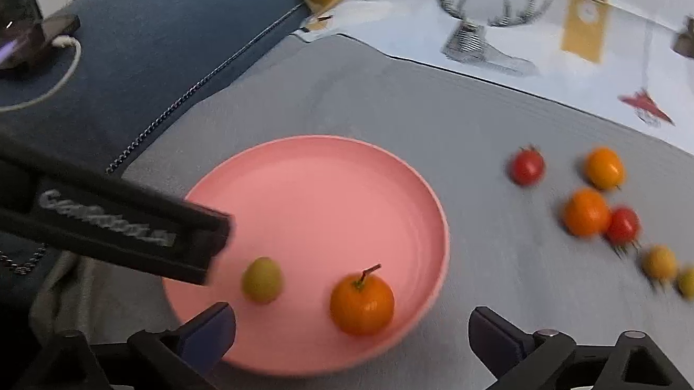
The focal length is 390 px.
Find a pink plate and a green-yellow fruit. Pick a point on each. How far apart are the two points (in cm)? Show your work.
Pink plate: pixel (331, 207), depth ≈ 30.1 cm
Green-yellow fruit: pixel (261, 278), depth ≈ 24.6 cm
Gap in the image plane ≈ 6.3 cm
Depth gap = 30.1 - 24.6 = 5.5 cm
Total distance = √(gap in the image plane² + depth gap²) = √(6.3² + 5.5²) = 8.4 cm
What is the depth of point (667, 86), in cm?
38.8
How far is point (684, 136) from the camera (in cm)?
34.6
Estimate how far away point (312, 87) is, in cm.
40.8
